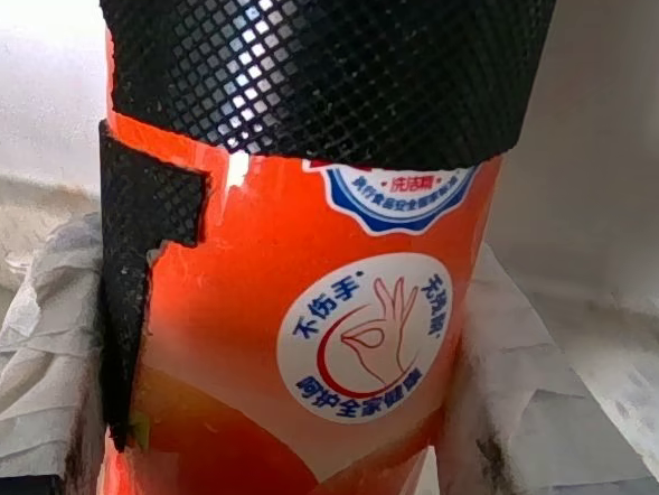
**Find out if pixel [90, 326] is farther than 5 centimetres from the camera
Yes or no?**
yes

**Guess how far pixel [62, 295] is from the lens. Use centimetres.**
The camera is 10.8 centimetres from pixel [62, 295].

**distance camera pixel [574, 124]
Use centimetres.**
It's about 16.5 centimetres away.

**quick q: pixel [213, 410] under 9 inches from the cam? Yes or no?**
yes

